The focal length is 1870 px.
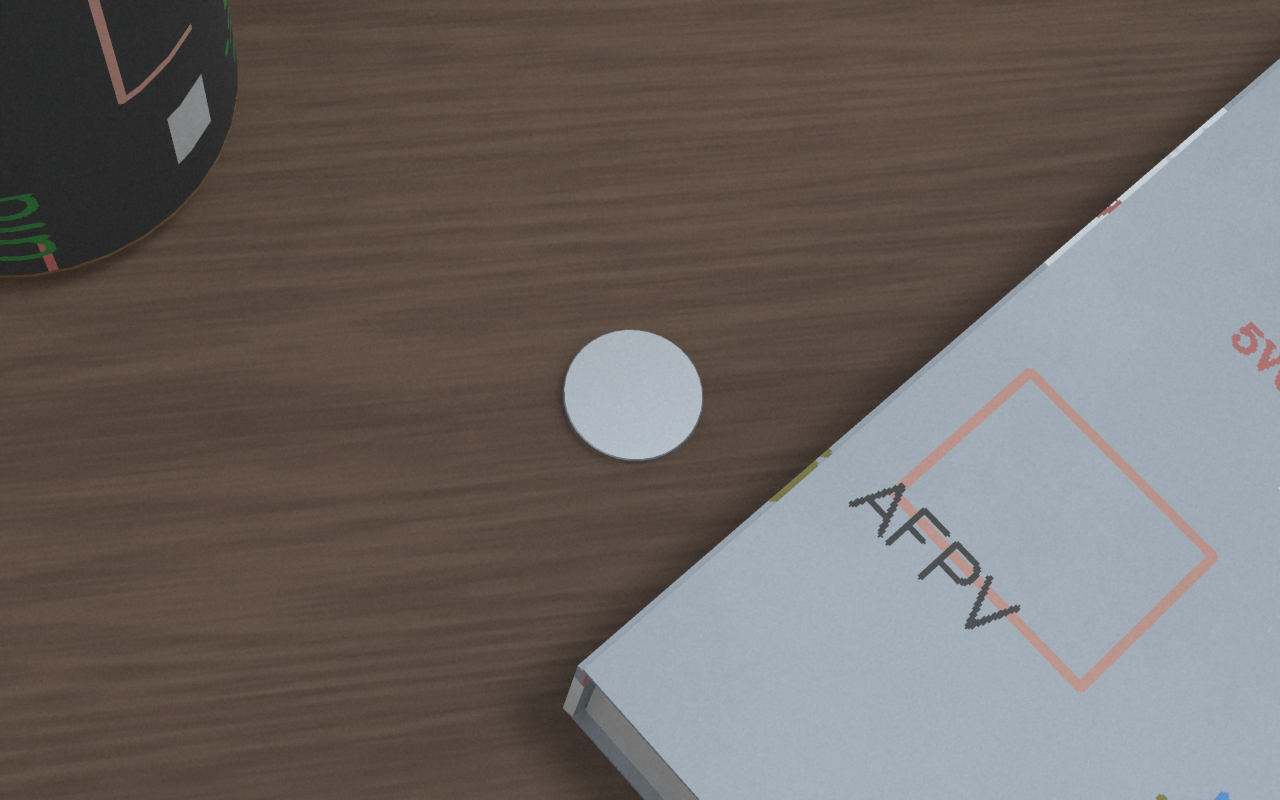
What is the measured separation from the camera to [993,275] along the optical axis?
0.303 meters

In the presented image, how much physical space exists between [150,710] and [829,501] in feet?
0.327

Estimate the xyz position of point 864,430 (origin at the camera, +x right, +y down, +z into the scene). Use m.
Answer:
(0.031, 0.004, 0.260)

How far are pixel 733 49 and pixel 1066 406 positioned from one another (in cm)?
8.8

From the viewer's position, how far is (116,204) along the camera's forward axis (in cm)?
26.8

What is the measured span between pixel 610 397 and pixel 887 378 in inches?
1.75

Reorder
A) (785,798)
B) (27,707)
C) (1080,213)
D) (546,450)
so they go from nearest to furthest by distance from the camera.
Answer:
(785,798) → (27,707) → (546,450) → (1080,213)

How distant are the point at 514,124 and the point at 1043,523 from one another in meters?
0.108

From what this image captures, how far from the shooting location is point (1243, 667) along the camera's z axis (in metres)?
0.254

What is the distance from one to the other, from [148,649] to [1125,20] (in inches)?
7.59

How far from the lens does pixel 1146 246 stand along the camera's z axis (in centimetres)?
27.5

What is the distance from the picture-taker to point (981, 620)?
25.2 centimetres

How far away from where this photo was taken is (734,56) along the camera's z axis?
312 millimetres

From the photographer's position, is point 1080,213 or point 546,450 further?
point 1080,213

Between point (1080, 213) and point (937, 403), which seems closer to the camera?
point (937, 403)

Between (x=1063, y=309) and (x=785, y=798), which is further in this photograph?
(x=1063, y=309)

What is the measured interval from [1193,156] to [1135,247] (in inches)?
0.75

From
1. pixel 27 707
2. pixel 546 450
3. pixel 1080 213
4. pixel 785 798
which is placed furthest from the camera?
pixel 1080 213

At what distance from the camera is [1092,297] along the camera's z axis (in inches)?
10.69

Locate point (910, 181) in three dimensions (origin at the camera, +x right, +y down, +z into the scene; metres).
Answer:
(0.044, -0.036, 0.307)

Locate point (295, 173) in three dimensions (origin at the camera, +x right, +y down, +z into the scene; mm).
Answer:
(-54, -36, 296)

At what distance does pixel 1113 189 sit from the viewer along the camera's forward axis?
0.311 meters

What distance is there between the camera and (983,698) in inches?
9.77
